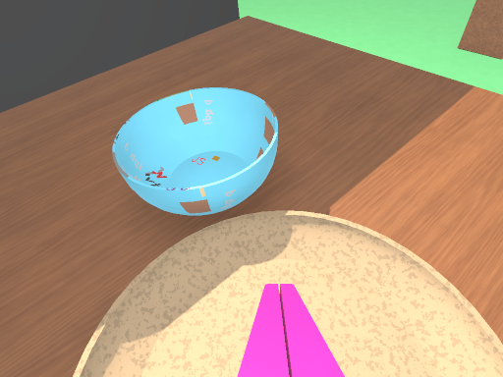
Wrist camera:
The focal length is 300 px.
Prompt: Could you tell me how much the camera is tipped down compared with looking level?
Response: Approximately 47 degrees.

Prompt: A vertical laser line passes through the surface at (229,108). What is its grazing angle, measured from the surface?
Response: Approximately 11 degrees.

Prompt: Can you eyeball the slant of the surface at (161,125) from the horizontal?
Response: Approximately 76 degrees.

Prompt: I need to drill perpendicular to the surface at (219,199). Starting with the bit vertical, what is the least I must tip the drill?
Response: Approximately 81 degrees.

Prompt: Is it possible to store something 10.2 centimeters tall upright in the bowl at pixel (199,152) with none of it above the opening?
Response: No.

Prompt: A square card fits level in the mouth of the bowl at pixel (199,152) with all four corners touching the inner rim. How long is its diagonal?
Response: Approximately 12.2 centimeters.

